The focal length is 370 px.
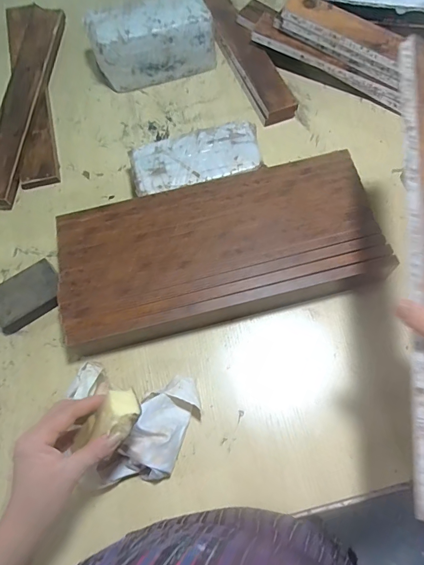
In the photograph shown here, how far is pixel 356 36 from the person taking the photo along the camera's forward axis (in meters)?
0.65

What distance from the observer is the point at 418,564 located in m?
1.15

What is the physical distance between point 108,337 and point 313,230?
0.33 metres

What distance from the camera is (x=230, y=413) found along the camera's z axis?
49.4 centimetres

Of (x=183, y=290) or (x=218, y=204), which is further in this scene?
(x=218, y=204)

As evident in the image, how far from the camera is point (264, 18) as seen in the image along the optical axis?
72.8 centimetres

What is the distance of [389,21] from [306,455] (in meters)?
0.77

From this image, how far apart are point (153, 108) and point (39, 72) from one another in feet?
0.71

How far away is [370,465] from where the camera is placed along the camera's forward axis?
454 millimetres

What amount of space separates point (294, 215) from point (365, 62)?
1.144 feet

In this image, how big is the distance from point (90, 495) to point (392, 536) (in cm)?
122.9

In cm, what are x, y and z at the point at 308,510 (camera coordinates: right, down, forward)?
(12.3, 29.0, 44.3)

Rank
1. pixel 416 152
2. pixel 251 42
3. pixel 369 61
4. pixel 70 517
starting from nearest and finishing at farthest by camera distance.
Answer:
1. pixel 416 152
2. pixel 70 517
3. pixel 369 61
4. pixel 251 42

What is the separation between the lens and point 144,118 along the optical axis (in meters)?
0.72

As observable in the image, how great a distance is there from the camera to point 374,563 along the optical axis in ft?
3.87

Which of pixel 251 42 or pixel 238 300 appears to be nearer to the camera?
pixel 238 300

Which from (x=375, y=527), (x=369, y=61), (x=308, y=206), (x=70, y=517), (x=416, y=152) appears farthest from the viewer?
(x=375, y=527)

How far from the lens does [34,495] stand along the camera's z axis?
0.32 metres

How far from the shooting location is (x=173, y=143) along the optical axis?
24.09 inches

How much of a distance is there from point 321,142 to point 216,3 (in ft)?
1.24

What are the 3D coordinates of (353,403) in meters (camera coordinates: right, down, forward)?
(0.197, 0.169, 0.488)

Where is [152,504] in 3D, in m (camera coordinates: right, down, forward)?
(-0.074, 0.279, 0.453)

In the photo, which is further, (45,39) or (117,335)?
(45,39)
